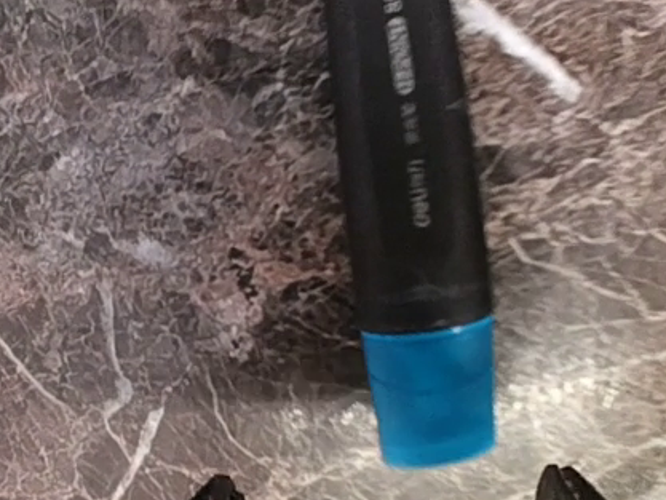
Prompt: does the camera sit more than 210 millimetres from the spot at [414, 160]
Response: Nope

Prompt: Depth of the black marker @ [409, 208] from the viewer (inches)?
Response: 3.9 inches

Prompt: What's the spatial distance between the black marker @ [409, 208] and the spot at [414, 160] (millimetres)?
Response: 9 millimetres

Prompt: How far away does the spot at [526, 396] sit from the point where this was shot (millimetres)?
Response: 121 millimetres

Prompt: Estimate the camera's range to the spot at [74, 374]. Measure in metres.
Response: 0.130 metres

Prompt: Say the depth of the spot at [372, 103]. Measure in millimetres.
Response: 96 millimetres

